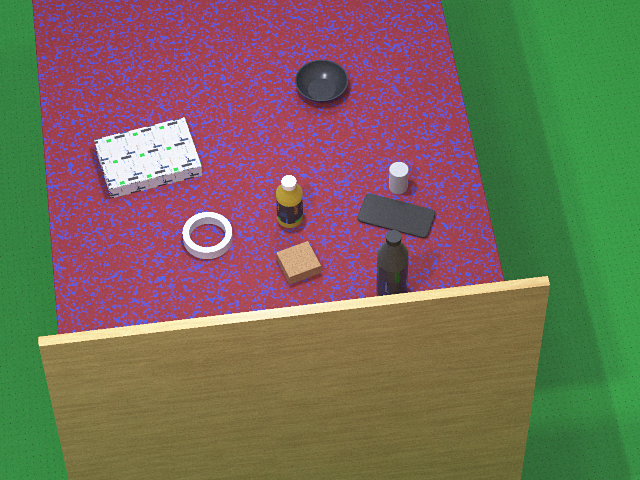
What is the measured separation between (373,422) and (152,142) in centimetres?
78.3

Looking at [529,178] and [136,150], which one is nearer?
[136,150]

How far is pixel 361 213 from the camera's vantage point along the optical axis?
430.6cm

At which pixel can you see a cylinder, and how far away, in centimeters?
(398, 177), 429.5 centimeters

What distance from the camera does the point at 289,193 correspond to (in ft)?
13.829

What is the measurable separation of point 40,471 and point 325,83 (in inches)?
42.56

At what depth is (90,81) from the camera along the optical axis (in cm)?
452.4

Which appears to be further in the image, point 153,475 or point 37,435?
point 37,435

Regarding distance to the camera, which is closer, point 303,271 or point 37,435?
point 303,271

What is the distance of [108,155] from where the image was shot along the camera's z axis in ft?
14.321

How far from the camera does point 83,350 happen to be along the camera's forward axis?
3739mm

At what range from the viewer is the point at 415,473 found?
4.295 m

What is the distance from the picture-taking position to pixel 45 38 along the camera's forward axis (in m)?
4.595

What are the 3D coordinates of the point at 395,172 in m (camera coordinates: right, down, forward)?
(0.156, -0.140, 4.300)

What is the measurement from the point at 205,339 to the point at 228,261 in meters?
0.504

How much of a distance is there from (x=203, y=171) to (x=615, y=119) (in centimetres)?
130.6

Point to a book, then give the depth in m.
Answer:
(148,157), 4.361 m

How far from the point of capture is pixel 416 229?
428.2 cm

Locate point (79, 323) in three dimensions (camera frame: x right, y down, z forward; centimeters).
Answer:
(-48.2, 16.8, 416.6)
